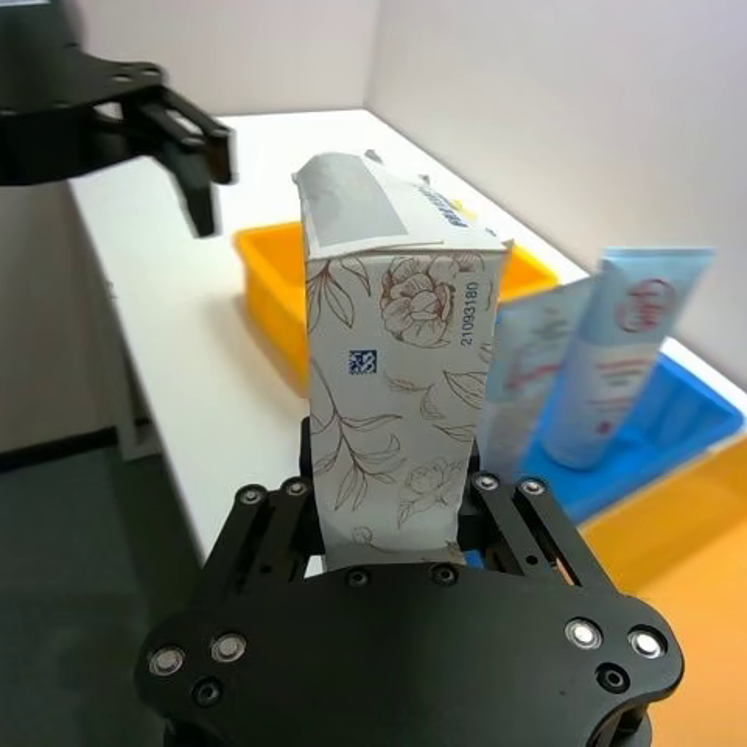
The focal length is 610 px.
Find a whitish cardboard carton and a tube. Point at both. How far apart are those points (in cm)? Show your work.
Whitish cardboard carton: pixel (402, 273), depth ≈ 11.1 cm
Tube: pixel (645, 287), depth ≈ 36.0 cm
Offset across the image ≈ 16.2 cm
Depth offset = 36.0 - 11.1 = 24.9 cm
Straight-line distance = sqrt(offset across the image^2 + depth offset^2) = sqrt(16.2^2 + 24.9^2) = 29.7 cm
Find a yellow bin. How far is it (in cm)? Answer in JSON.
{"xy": [741, 545], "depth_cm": 42.2}
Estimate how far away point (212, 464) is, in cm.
44.9
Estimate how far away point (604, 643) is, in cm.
10.3
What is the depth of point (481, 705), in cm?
9.4
